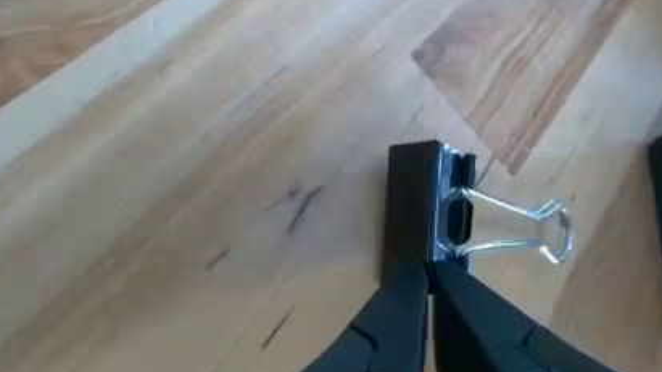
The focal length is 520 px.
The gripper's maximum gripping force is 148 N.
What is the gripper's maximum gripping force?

148 N

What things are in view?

A black binder clip with silver wire handles, dark gripper fingers, a wooden surface and part of a dark object at the right edge.

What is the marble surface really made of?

Wood

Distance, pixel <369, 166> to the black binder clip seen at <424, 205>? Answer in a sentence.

The distance separating pixel <369, 166> and the black binder clip seen at <424, 205> is roughly 18mm.

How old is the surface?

The photo can't show how old the surface is.

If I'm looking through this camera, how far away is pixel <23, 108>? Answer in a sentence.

Seen from the camera, pixel <23, 108> lies at a depth of 99mm.

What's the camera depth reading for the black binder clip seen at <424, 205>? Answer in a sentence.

From where the picture was taken, the black binder clip seen at <424, 205> is about 115mm away.

